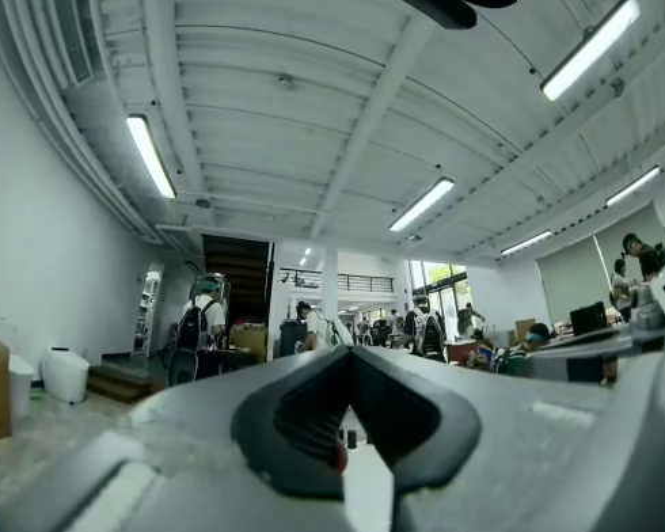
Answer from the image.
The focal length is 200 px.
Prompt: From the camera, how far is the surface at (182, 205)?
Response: 2691 millimeters.

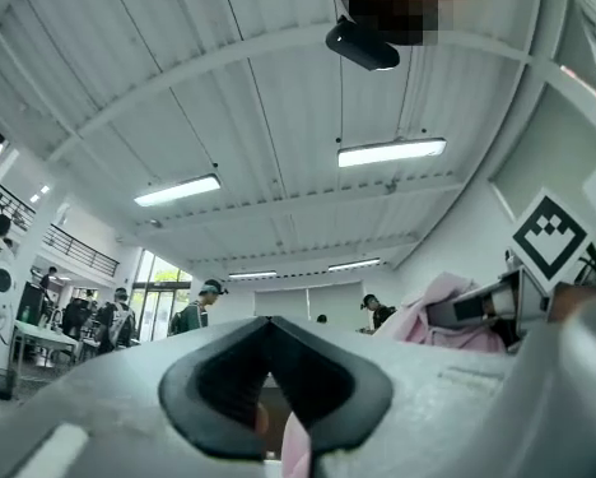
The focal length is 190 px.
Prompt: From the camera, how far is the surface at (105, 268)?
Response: 4032 millimeters.

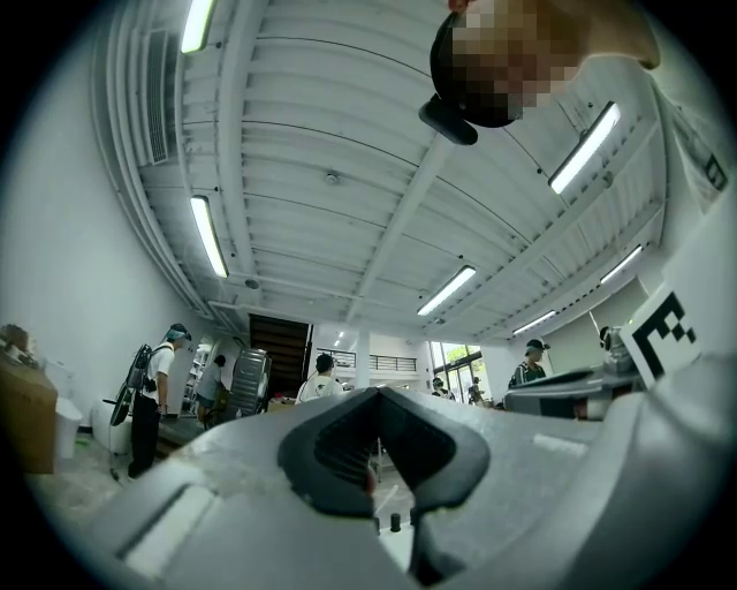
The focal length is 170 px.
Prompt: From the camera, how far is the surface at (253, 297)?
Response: 2681 millimeters.

